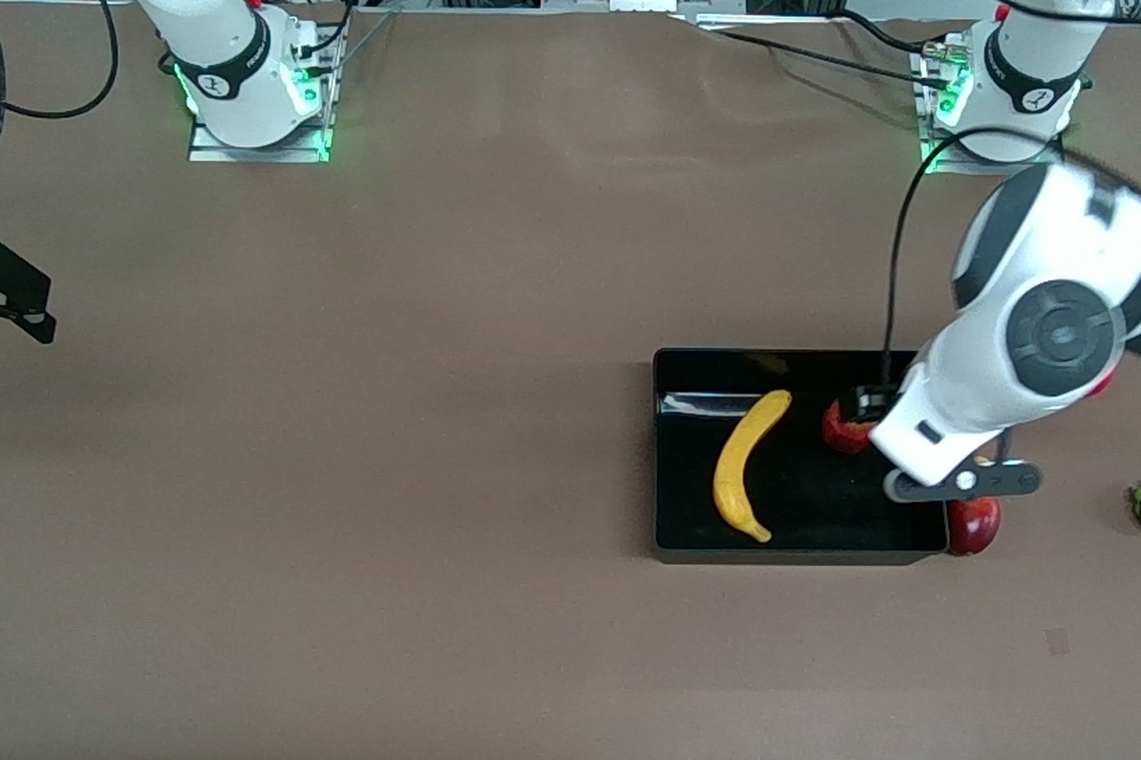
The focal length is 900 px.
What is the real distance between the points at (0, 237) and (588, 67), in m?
0.84
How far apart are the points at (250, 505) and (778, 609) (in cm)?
64.8
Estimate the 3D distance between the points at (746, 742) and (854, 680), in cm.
14.3
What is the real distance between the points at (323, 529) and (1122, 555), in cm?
95.8
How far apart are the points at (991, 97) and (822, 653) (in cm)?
75.8
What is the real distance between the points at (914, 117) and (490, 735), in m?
1.01
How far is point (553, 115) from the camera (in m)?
1.27
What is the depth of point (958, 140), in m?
1.27
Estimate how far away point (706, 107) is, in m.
1.26
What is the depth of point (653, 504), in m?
1.10
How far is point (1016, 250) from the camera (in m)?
0.58
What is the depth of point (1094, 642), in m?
1.05
